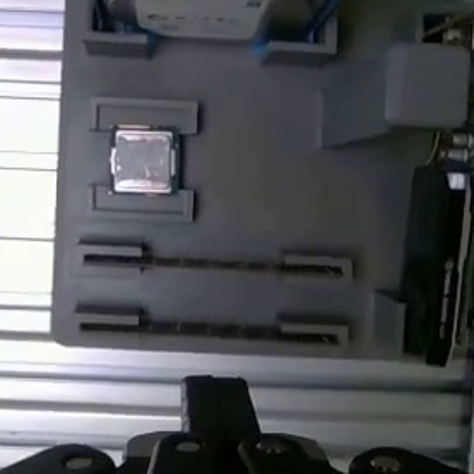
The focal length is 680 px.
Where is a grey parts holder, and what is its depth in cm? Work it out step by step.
Position in the image: (271, 257)
Edges: (243, 353), (259, 56)
Size in pixels = sqrt((259 - 243)**2 + (353 - 56)**2) = 297 px
Physical size ~ 16.1 cm
Depth = focal length * physical size / size in pixels = 680 * 16.1 / 297 = 36.9 cm
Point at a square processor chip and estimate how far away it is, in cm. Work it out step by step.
Position in the image: (144, 151)
Edges: (110, 160), (177, 160)
Size in pixels = 177 - 110 = 67 px
Physical size ~ 3.5 cm
Depth = focal length * physical size / size in pixels = 680 * 3.5 / 67 = 35.5 cm
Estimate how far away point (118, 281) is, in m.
0.37
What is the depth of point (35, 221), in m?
0.38
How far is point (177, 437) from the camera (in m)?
0.12
